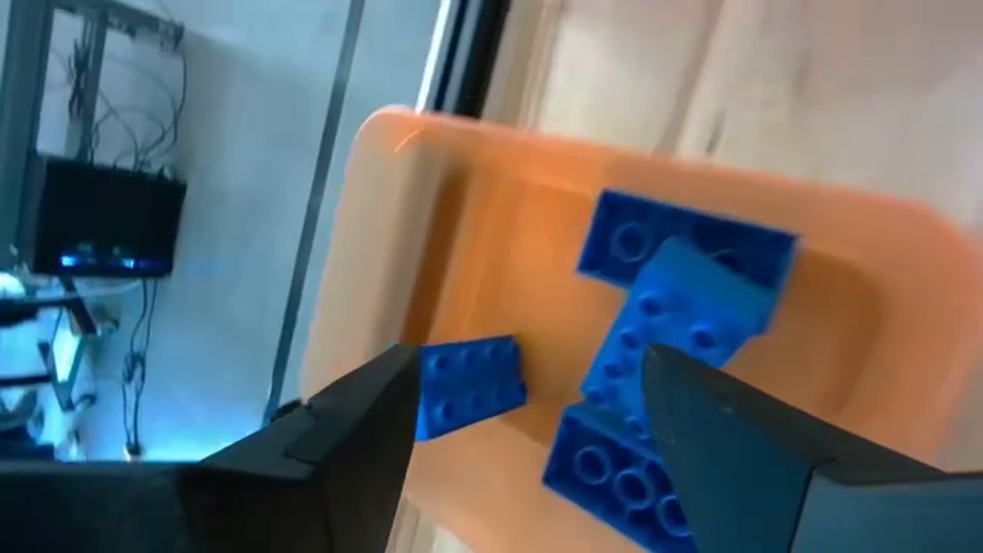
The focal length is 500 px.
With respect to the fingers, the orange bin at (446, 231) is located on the left.
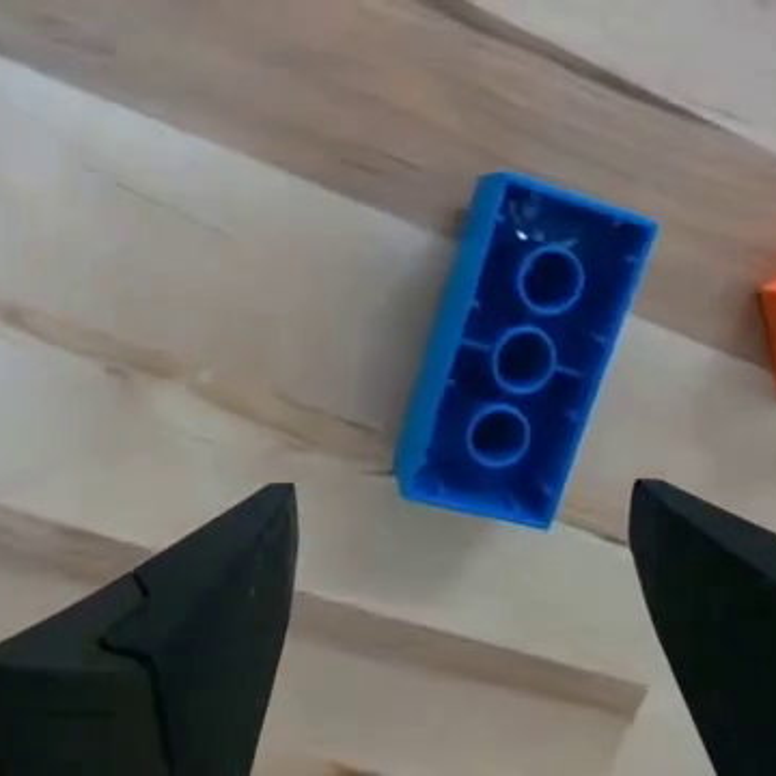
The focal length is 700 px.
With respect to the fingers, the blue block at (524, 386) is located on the right.
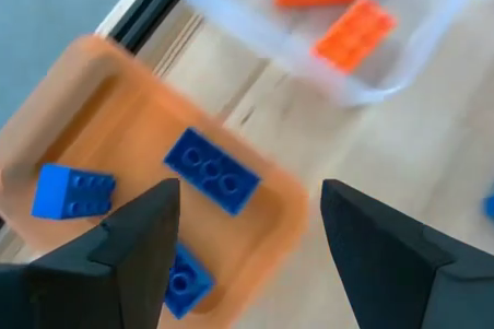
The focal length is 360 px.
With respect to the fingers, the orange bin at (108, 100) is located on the left.
